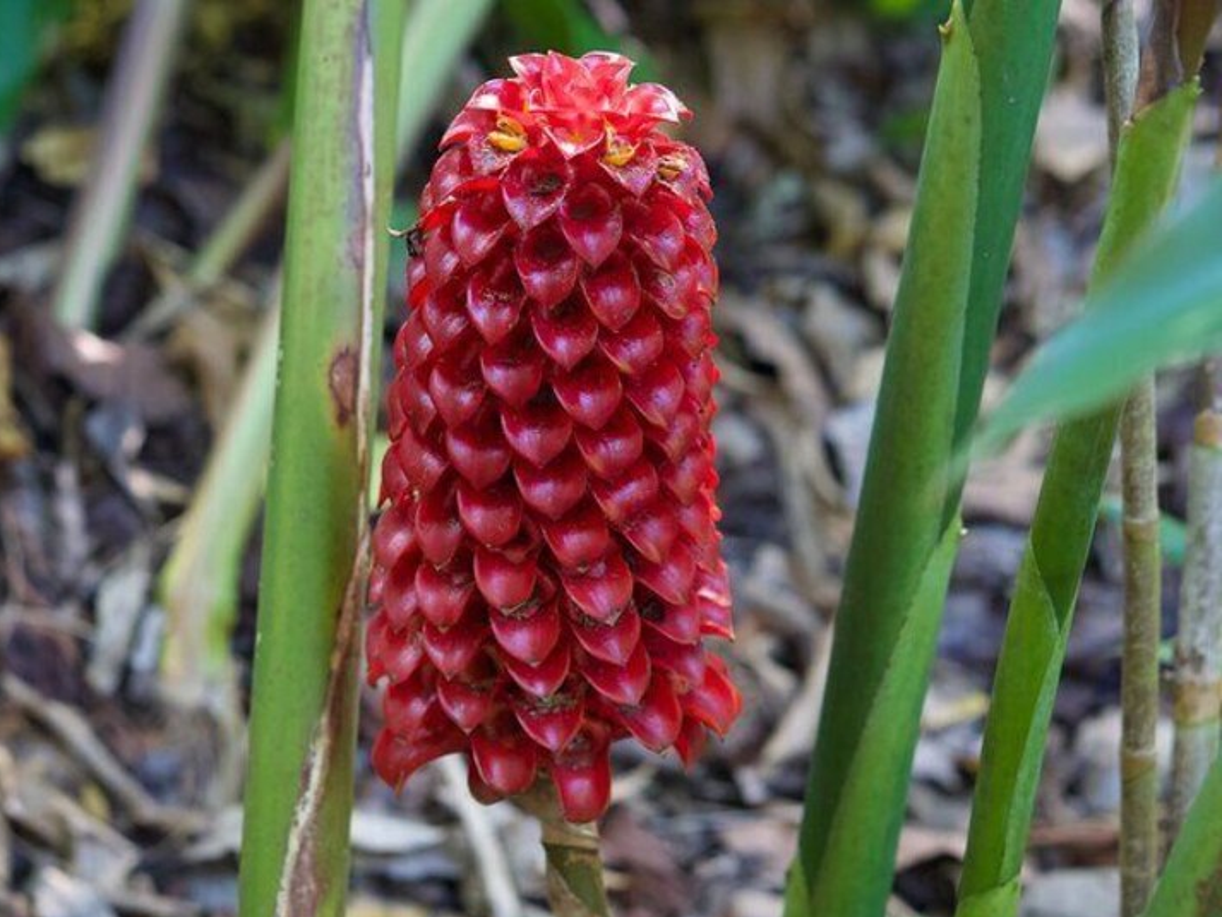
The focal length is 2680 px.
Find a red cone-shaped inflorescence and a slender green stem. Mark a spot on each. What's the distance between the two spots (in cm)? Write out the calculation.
Red cone-shaped inflorescence: at (554, 444), depth ≈ 57.9 cm
Slender green stem: at (1137, 655), depth ≈ 66.1 cm
Offset across the image ≈ 15.4 cm
Depth offset = 66.1 − 57.9 = 8.2 cm
Total distance = √(offset across the image² + depth offset²) = √(15.4² + 8.2²) = 17.4 cm
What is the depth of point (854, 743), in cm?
63.6
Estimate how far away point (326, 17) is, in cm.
61.2
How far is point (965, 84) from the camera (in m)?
0.586
